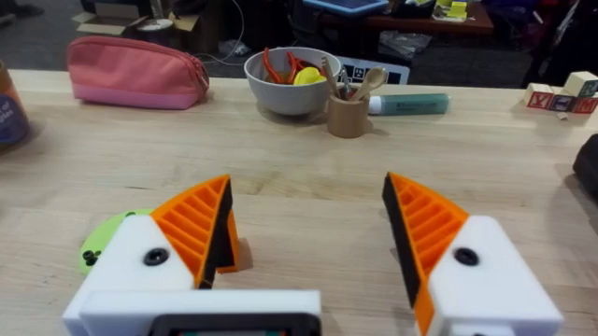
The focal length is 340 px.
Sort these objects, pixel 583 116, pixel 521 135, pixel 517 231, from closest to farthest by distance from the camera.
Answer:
pixel 517 231 → pixel 521 135 → pixel 583 116

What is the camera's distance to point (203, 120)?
0.54 metres

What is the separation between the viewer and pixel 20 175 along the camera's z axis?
436 mm

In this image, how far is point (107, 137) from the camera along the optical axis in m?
0.51

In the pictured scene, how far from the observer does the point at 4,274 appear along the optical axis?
12.79 inches

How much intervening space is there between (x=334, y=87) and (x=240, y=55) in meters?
2.94

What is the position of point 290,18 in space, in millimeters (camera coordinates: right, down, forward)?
(-89, -977, 2302)

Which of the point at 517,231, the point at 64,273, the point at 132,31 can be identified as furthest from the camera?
the point at 132,31

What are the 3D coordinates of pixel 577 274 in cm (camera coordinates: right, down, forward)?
(26.3, 10.7, 32.7)

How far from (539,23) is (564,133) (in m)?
3.46

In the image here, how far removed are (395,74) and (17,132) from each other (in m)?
1.31

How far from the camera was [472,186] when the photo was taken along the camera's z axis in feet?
1.39

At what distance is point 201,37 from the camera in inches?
124.08

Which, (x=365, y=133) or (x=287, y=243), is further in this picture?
(x=365, y=133)

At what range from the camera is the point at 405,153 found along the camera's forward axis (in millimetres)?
476

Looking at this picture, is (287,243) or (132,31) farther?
(132,31)

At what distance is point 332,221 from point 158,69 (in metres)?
0.38

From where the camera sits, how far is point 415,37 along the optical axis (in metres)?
3.16

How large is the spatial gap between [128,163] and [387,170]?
1.129 feet

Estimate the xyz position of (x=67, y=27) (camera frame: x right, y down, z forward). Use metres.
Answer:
(-2.712, -1.563, 3.927)

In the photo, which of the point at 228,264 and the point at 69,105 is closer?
the point at 228,264

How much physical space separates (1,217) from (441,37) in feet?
12.30

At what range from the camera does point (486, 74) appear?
2779mm
